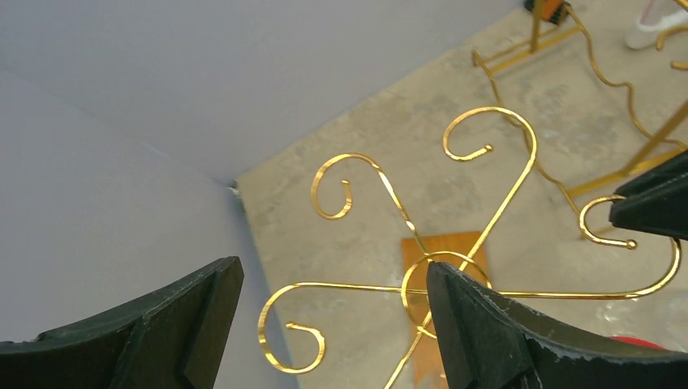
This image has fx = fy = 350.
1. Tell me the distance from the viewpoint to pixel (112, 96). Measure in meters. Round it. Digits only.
0.46
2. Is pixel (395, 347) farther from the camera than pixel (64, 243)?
yes
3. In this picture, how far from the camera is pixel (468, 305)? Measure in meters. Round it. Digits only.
0.10
